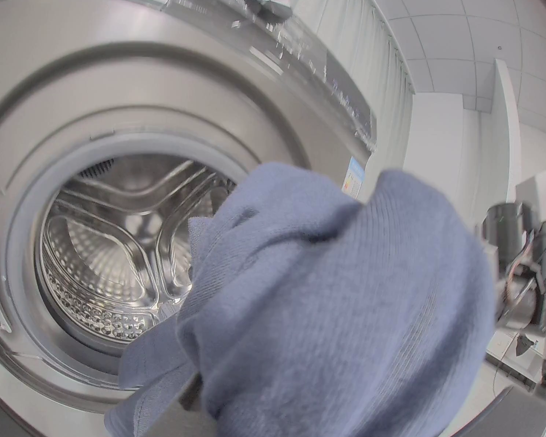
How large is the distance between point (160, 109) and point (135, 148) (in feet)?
0.14

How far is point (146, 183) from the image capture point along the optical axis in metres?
0.37

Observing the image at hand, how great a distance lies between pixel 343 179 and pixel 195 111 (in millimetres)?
238

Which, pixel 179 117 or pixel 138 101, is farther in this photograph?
pixel 179 117

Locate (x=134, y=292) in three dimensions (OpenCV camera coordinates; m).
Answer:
(-0.343, 0.180, 0.375)

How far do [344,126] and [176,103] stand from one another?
23.3 centimetres

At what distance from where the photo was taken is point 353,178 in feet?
1.07

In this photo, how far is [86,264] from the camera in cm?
30.2

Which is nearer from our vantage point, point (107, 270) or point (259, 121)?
point (259, 121)

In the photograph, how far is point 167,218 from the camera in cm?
41.2

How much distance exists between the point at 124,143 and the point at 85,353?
0.26 metres

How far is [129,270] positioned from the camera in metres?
0.37

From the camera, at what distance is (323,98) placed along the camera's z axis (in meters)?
0.23

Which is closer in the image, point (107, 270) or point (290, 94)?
point (290, 94)

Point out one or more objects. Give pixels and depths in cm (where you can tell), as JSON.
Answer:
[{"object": "garment", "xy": [326, 314]}, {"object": "steel drum", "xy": [115, 254], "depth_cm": 34.9}]

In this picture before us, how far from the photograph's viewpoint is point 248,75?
0.536ft

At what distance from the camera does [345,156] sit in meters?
0.29

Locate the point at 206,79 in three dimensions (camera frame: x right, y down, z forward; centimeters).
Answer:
(-5.6, -12.9, 14.8)
